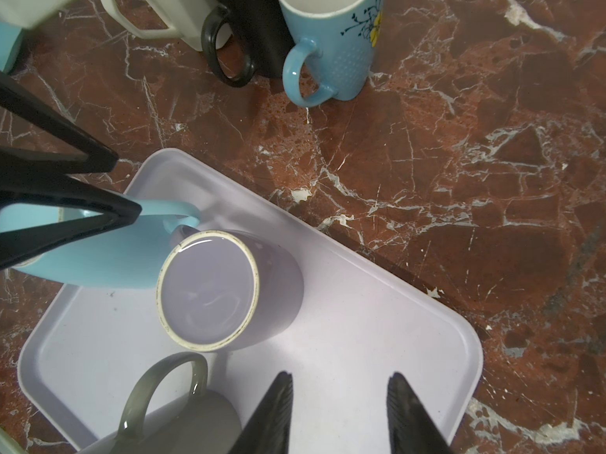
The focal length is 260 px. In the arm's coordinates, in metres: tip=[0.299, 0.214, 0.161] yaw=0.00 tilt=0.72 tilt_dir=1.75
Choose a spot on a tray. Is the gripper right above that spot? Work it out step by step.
Tray: pixel (368, 328)
Where the gripper would land: (359, 335)
Error right in the image ≈ 0.008 m
Error up in the image ≈ 0.006 m
Image right, in the arm's axes = (cos(yaw), sin(yaw)) = (cos(0.00), sin(0.00)) = (1.000, 0.000)
Image up, in the arm's axes = (-sin(yaw), cos(yaw)) = (0.000, 1.000)
Move = error right × image right + error up × image up = 0.008 × (1.000, 0.000) + 0.006 × (0.000, 1.000) = (0.008, 0.006) m
Goal = tip + move = (0.299, 0.214) + (0.008, 0.006) = (0.307, 0.220) m
Length of the move = √(0.008² + 0.006²) = 0.010 m
Lined up (within 0.02 m)? 0.010 < 0.02, so yes
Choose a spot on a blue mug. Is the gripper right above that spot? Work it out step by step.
Blue mug: pixel (334, 25)
Where the gripper would land: (359, 335)
Error right in the image ≈ -0.006 m
Error up in the image ≈ 0.212 m
Image right, in the arm's axes = (cos(yaw), sin(yaw)) = (cos(0.00), sin(0.00)) = (1.000, 0.000)
Image up, in the arm's axes = (-sin(yaw), cos(yaw)) = (0.000, 1.000)
Move = error right × image right + error up × image up = -0.006 × (1.000, 0.000) + 0.212 × (0.000, 1.000) = (-0.006, 0.212) m
Goal = tip + move = (0.299, 0.214) + (-0.006, 0.212) = (0.293, 0.426) m
Length of the move = √((-0.006)² + 0.212²) = 0.212 m
Lined up (within 0.02 m)? 0.212 ≥ 0.02, so no
